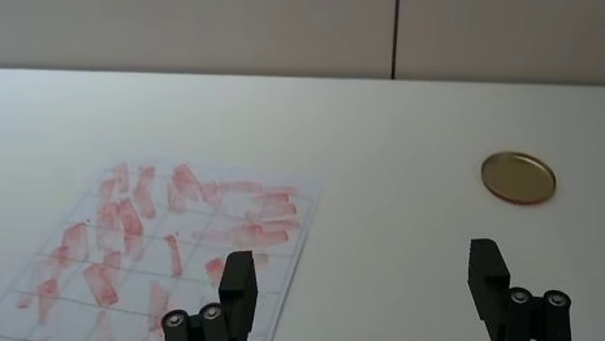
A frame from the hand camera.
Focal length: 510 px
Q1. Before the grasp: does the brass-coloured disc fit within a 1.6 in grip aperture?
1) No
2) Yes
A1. 1

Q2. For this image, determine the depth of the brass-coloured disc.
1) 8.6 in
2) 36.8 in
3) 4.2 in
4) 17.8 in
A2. 4

